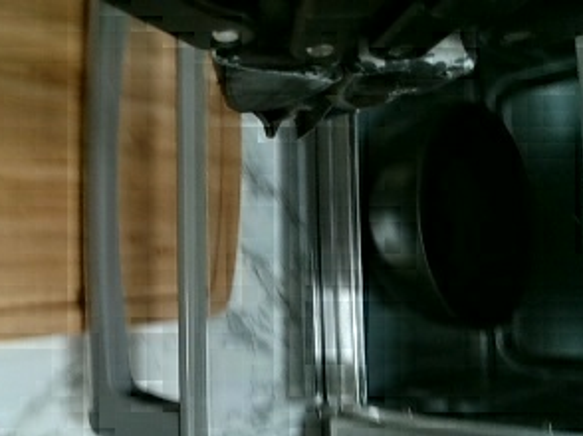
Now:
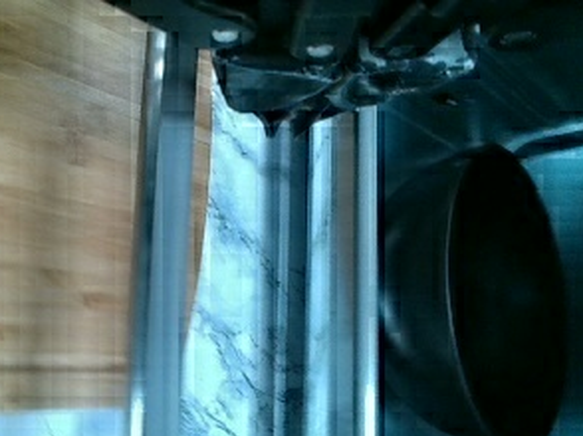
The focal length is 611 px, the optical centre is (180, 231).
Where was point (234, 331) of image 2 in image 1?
[268, 260]
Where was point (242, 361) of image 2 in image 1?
[275, 281]
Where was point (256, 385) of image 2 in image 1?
[287, 297]
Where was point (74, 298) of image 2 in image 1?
[152, 250]
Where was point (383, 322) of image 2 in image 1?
[379, 245]
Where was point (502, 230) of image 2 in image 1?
[481, 162]
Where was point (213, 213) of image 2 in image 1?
[244, 173]
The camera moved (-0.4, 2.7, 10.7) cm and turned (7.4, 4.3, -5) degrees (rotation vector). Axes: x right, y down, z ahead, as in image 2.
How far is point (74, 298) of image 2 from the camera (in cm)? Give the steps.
In image 1: (152, 250)
Lens distortion: small
Without the rotation = (152, 250) rotated by (-7.4, -4.3, 5) degrees = (100, 325)
Shift in y = 325 - 298 = 27 px
Pixels from centre = 325 - 231 = 94 px
Depth = (focal length · move down - pixels from centre · move ahead) / shift = (611 · 2.7 - 94 · 10.7) / 27 = (1649.7 - 1005.8) / 27 = 643.9 / 27 = 23.8 cm
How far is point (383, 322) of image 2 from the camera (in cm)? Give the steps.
In image 1: (379, 245)
Lens distortion: small
Without the rotation = (379, 245) rotated by (-7.4, -4.3, 5) degrees = (326, 339)
Shift in x = 326 - 383 = -57 px
Pixels from centre = 326 - 180 = 146 px
Depth = (focal length · move right - pixels from centre · move ahead) / shift = (611 · (-0.4) - 146 · 10.7) / (-57) = (-244.4 - 1562.2) / (-57) = -1806.6 / (-57) = 31.7 cm
